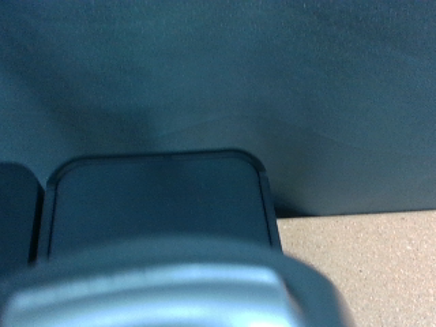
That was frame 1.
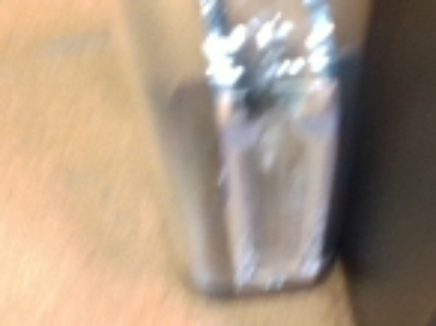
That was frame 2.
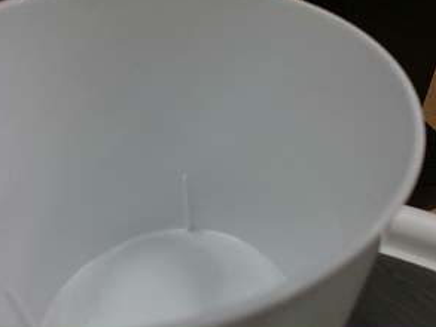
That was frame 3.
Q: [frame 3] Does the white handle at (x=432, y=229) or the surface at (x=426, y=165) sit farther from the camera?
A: surface at (x=426, y=165)
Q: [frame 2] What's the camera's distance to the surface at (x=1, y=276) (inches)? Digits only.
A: 18.3
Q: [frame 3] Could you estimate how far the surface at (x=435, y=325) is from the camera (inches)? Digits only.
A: 5.1
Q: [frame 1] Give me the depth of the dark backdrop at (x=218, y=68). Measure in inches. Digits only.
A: 12.9
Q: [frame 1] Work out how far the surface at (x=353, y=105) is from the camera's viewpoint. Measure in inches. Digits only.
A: 13.9
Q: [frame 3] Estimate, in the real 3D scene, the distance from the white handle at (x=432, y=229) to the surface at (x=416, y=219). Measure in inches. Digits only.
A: 0.2
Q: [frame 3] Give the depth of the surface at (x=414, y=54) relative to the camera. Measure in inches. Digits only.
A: 17.5
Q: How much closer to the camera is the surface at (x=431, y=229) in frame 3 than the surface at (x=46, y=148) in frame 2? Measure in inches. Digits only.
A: 13.8
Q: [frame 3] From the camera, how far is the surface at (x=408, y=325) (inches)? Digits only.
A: 5.1
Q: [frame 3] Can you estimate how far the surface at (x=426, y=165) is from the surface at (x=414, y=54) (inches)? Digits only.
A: 4.4
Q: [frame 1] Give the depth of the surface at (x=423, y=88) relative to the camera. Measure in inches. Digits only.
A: 12.7
